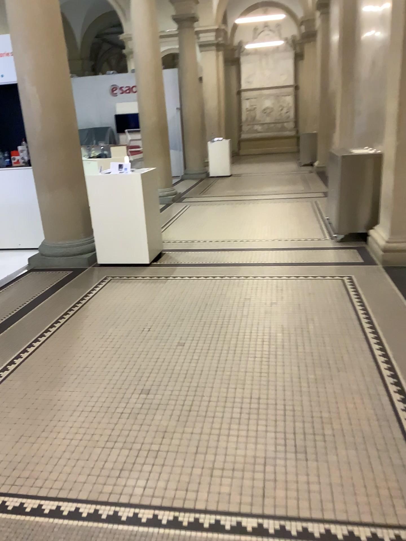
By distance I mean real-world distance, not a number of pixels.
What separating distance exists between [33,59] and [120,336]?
305 centimetres

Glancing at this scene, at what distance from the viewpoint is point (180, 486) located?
6.08ft

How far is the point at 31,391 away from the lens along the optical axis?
2.62 metres

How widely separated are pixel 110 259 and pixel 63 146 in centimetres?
132

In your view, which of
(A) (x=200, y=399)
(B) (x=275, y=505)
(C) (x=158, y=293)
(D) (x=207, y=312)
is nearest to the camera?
(B) (x=275, y=505)

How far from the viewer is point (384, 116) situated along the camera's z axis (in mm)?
4379

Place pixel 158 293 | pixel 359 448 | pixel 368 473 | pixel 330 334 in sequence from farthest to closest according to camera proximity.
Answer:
1. pixel 158 293
2. pixel 330 334
3. pixel 359 448
4. pixel 368 473

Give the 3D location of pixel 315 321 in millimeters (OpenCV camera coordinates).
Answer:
(839, 421, 3320)

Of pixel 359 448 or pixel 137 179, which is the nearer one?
pixel 359 448

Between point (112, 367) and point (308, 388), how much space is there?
1217mm

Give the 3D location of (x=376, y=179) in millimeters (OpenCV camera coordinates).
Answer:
(1843, -899, 4730)

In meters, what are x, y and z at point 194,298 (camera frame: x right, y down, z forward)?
(-0.07, 0.29, 3.92)

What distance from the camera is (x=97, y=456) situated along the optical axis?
2.06m

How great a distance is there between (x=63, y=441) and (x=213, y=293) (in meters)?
2.07

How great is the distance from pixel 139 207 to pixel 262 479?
11.1 ft

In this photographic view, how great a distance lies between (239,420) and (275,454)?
11.5 inches

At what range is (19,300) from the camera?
4129 mm

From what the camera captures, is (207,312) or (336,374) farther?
(207,312)

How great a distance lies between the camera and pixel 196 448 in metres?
2.07

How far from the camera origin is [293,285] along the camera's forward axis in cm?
409

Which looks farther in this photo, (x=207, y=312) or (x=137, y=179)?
(x=137, y=179)

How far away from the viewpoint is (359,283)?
4.02 metres

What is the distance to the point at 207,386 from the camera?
8.42 ft
